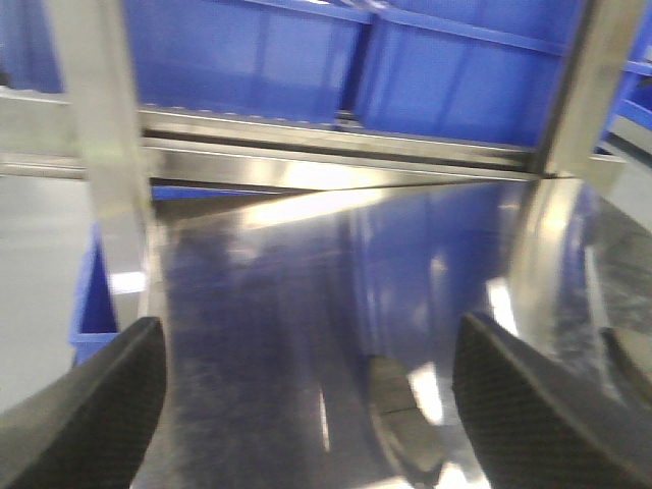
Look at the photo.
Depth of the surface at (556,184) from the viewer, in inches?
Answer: It's about 29 inches away.
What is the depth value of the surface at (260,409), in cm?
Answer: Its depth is about 38 centimetres.
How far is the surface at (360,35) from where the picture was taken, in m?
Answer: Approximately 0.71 metres.
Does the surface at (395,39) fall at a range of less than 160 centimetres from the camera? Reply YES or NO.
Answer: YES
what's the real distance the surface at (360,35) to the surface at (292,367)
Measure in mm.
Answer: About 490 millimetres apart.
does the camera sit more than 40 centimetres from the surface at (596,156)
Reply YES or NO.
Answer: YES
